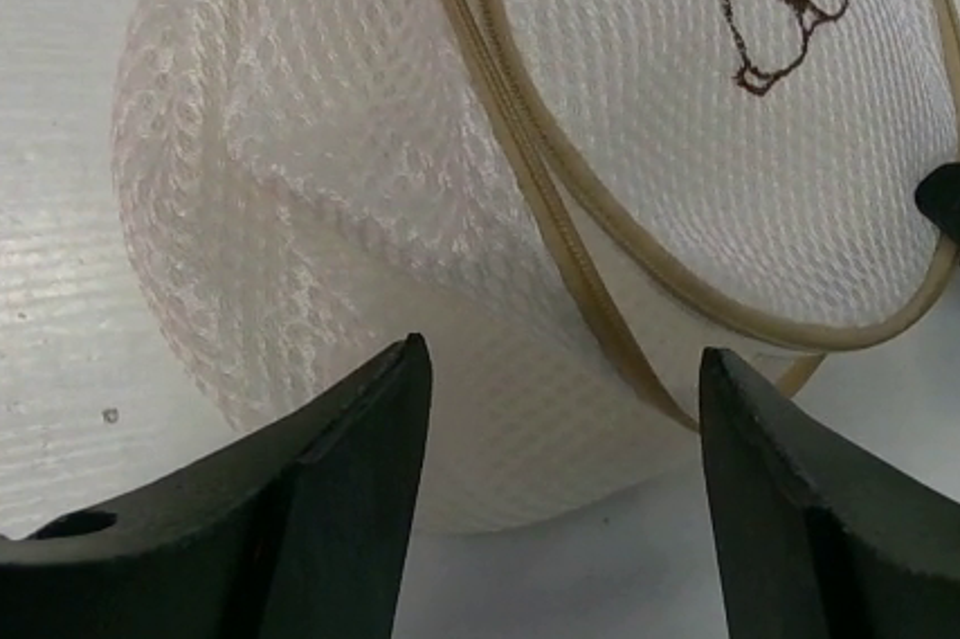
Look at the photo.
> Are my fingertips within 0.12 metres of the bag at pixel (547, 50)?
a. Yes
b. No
a. Yes
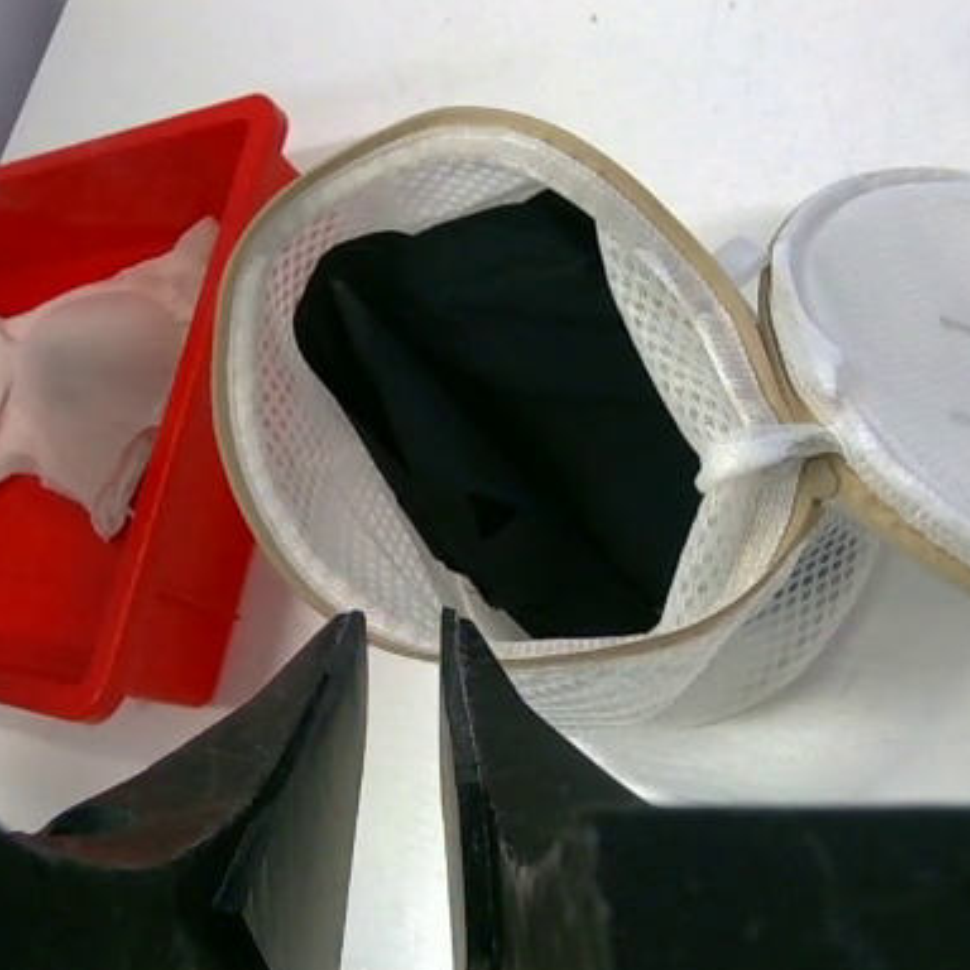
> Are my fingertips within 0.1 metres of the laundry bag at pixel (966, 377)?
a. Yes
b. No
b. No
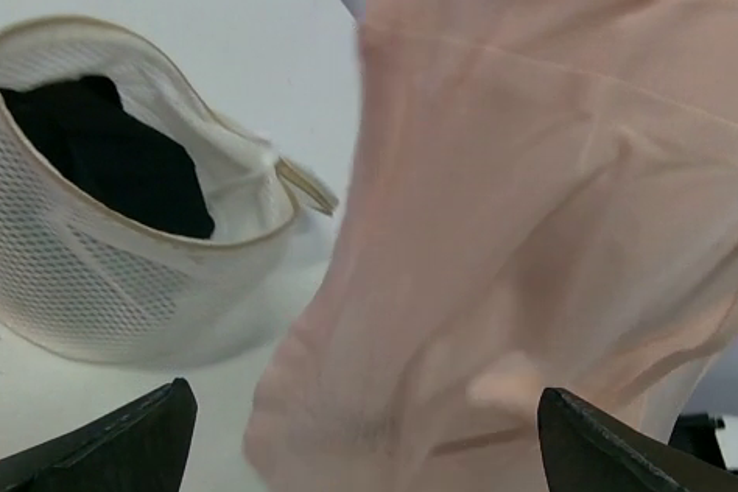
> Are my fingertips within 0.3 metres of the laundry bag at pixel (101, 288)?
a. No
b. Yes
b. Yes
